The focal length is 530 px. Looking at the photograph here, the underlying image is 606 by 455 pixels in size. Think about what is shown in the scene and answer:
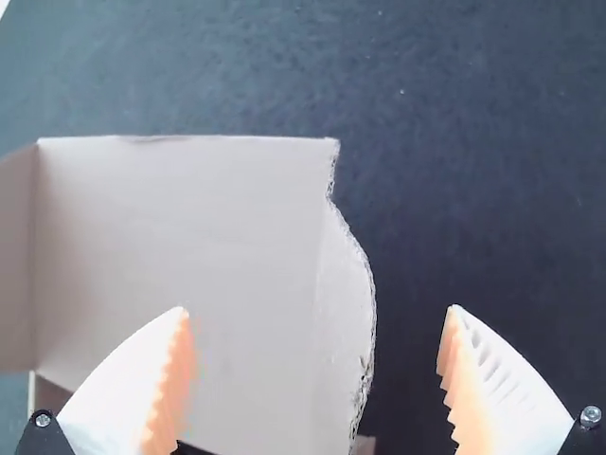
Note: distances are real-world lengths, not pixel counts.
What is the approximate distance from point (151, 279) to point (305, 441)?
0.290 ft

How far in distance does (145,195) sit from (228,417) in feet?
0.311

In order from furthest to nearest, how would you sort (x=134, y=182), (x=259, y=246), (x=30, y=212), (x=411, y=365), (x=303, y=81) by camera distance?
(x=303, y=81) > (x=411, y=365) > (x=30, y=212) > (x=134, y=182) > (x=259, y=246)

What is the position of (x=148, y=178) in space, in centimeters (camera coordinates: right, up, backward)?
(-6.6, 2.4, -20.3)

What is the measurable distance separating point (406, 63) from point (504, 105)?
0.215 feet

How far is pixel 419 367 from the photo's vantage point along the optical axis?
0.855ft

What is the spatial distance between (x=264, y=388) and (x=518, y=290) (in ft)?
0.471

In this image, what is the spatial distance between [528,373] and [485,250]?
6.21 inches

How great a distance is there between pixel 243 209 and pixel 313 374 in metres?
0.064

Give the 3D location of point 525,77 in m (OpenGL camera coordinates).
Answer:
(0.126, 0.095, -0.268)

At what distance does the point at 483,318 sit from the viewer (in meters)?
0.254

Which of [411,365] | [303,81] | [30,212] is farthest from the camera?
[303,81]

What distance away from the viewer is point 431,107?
285mm

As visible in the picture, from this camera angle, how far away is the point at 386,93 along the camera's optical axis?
29.7cm

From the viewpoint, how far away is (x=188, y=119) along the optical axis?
1.128 ft

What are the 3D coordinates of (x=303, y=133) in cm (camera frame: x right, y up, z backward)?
(-0.4, 6.4, -31.1)

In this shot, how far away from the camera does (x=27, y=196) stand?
0.228 metres

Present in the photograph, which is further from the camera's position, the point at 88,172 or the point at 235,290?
the point at 88,172

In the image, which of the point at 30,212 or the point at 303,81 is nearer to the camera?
the point at 30,212

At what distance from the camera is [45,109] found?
41.2 centimetres

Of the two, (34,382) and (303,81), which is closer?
(34,382)

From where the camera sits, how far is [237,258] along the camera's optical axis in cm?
18.8

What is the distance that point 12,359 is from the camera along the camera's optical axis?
22.5 cm
